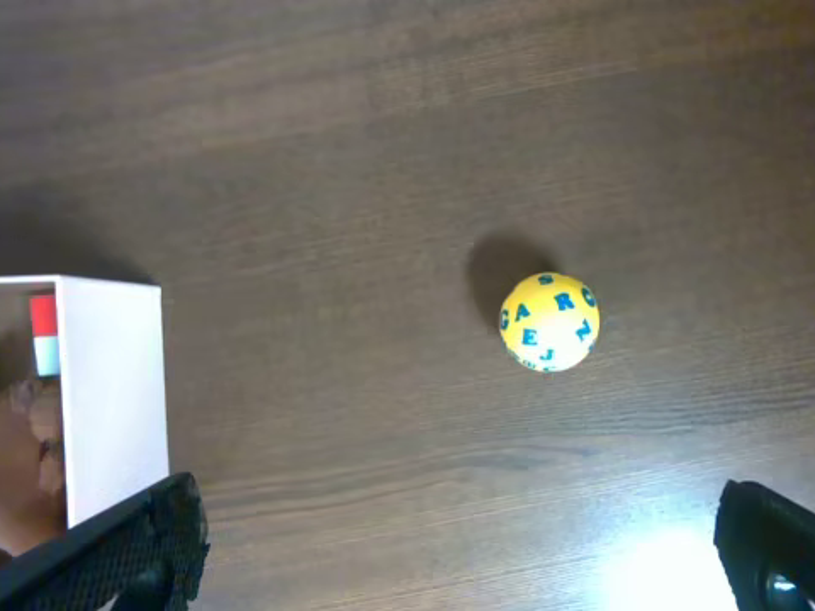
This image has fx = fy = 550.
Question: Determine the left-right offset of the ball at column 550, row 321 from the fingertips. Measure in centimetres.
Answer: Close to 4.9 centimetres to the right.

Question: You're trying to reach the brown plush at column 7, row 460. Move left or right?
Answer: Left for the brown plush at column 7, row 460.

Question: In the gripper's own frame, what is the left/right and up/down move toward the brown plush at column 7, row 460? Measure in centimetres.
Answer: It's 27.4 centimetres to the left and 14.7 centimetres down in the gripper's frame.

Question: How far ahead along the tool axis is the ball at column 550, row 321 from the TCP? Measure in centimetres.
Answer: 23.5 centimetres ahead.

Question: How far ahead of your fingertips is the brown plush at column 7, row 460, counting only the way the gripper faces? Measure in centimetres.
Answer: Approx. 18.1 centimetres.

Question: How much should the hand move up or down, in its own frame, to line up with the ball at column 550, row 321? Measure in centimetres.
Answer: The up/down move of the end effector in its own frame that lines it up with the ball at column 550, row 321 is 8.1 centimetres down.

